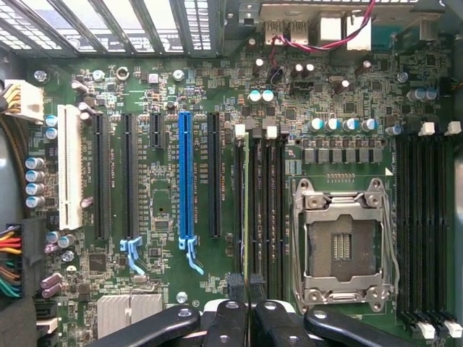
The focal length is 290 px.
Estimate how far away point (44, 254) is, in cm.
20.2
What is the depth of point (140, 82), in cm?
21.0
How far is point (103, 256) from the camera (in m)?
0.210
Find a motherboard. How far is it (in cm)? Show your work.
Location: (192, 173)
Endpoints: (31, 198), (451, 187)
Size in the image = √((451 - 31)² + (198 - 187)²) = 420 px
Real size ≈ 31.5 cm
Distance = focal length · real size / size in the image = 290 · 31.5 / 420 = 21.8 cm
